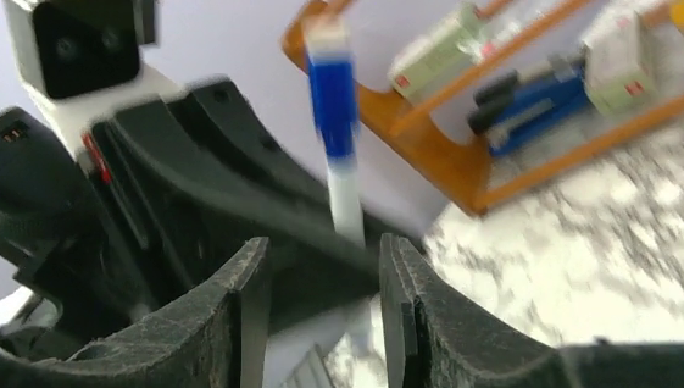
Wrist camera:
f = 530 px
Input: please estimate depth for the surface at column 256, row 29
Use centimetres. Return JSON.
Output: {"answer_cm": 64.7}
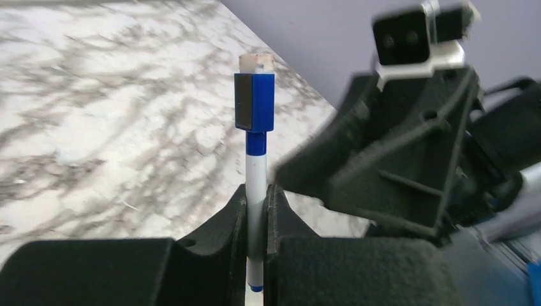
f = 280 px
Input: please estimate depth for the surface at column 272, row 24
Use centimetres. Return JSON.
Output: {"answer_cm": 80.4}
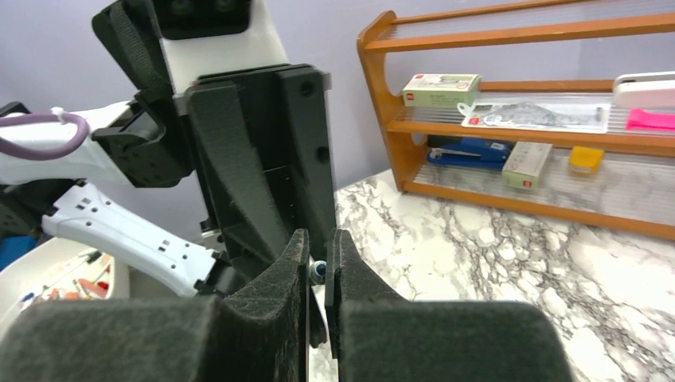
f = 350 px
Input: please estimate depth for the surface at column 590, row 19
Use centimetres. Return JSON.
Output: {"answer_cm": 35.9}
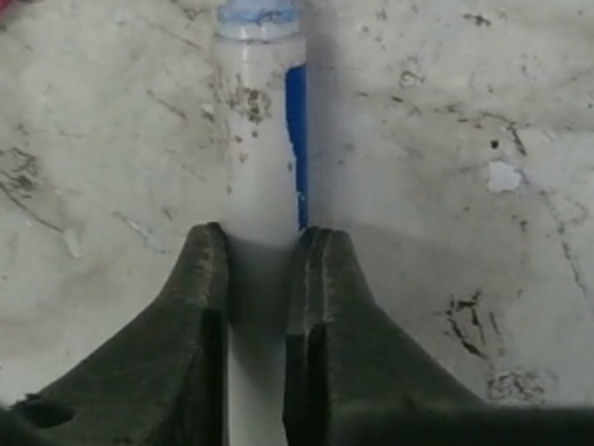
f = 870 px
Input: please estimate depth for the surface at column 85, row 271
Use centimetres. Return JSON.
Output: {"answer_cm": 17.2}
